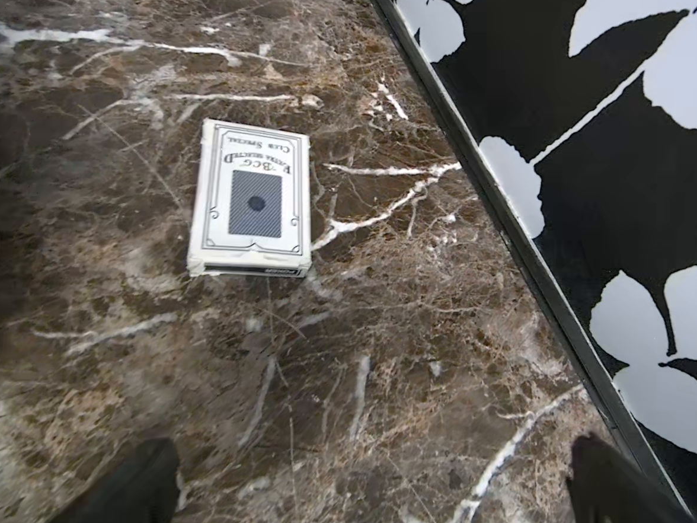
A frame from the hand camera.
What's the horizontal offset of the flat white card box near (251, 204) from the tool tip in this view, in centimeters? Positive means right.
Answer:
-6.8
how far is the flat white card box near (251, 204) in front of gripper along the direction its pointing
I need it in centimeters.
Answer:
14.8
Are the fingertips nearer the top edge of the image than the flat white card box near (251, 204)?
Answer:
no
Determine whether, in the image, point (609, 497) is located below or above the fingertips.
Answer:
below
